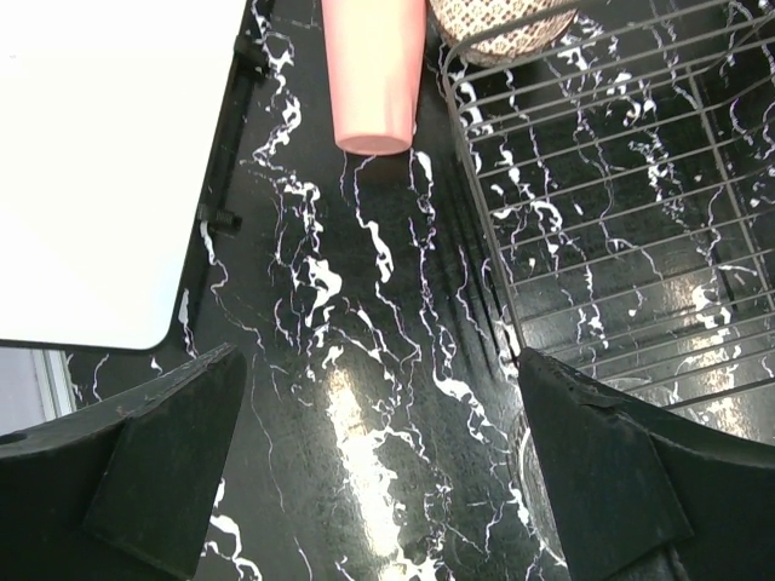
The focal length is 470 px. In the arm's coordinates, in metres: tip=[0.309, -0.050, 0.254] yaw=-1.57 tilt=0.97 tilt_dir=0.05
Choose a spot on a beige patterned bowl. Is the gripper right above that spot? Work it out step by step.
Beige patterned bowl: at (458, 18)
Where the gripper would land: (402, 348)
Offset right in the picture ≈ 0.039 m
Offset up in the picture ≈ 0.242 m
Picture right, in the arm's axes = (cos(yaw), sin(yaw)) = (cos(-1.57), sin(-1.57)) = (0.001, -1.000)
Picture up, in the arm's axes = (-sin(yaw), cos(yaw)) = (1.000, 0.001)
Move = offset right × picture right + offset up × picture up = 0.039 × (0.001, -1.000) + 0.242 × (1.000, 0.001) = (0.242, -0.039) m
Target = tip + move = (0.309, -0.050) + (0.242, -0.039) = (0.551, -0.089) m
Distance to move = √(0.242² + (-0.039)²) = 0.245 m
Lined up (within 0.02 m)? 0.245 ≥ 0.02, so no
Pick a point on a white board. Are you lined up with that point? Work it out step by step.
White board: at (114, 85)
Where the gripper would land: (402, 348)
Offset right in the picture ≈ -0.202 m
Offset up in the picture ≈ 0.180 m
Picture right, in the arm's axes = (cos(yaw), sin(yaw)) = (cos(-1.57), sin(-1.57)) = (0.001, -1.000)
Picture up, in the arm's axes = (-sin(yaw), cos(yaw)) = (1.000, 0.001)
Move = offset right × picture right + offset up × picture up = -0.202 × (0.001, -1.000) + 0.180 × (1.000, 0.001) = (0.180, 0.202) m
Target = tip + move = (0.309, -0.050) + (0.180, 0.202) = (0.489, 0.152) m
Distance to move = √(0.180² + 0.202²) = 0.271 m
Lined up (within 0.02 m)? 0.271 ≥ 0.02, so no
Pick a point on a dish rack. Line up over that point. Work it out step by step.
Dish rack: at (618, 148)
Where the gripper would land: (402, 348)
Offset right in the picture ≈ 0.180 m
Offset up in the picture ≈ 0.172 m
Picture right, in the arm's axes = (cos(yaw), sin(yaw)) = (cos(-1.57), sin(-1.57)) = (0.001, -1.000)
Picture up, in the arm's axes = (-sin(yaw), cos(yaw)) = (1.000, 0.001)
Move = offset right × picture right + offset up × picture up = 0.180 × (0.001, -1.000) + 0.172 × (1.000, 0.001) = (0.172, -0.180) m
Target = tip + move = (0.309, -0.050) + (0.172, -0.180) = (0.481, -0.230) m
Distance to move = √(0.172² + (-0.180)²) = 0.249 m
Lined up to begin with (within 0.02 m)? 0.249 ≥ 0.02, so no
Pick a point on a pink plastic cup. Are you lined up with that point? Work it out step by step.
Pink plastic cup: at (375, 36)
Where the gripper would land: (402, 348)
Offset right in the picture ≈ -0.020 m
Offset up in the picture ≈ 0.224 m
Picture right, in the arm's axes = (cos(yaw), sin(yaw)) = (cos(-1.57), sin(-1.57)) = (0.001, -1.000)
Picture up, in the arm's axes = (-sin(yaw), cos(yaw)) = (1.000, 0.001)
Move = offset right × picture right + offset up × picture up = -0.020 × (0.001, -1.000) + 0.224 × (1.000, 0.001) = (0.224, 0.020) m
Target = tip + move = (0.309, -0.050) + (0.224, 0.020) = (0.533, -0.030) m
Distance to move = √(0.224² + 0.020²) = 0.225 m
Lined up (within 0.02 m)? 0.225 ≥ 0.02, so no
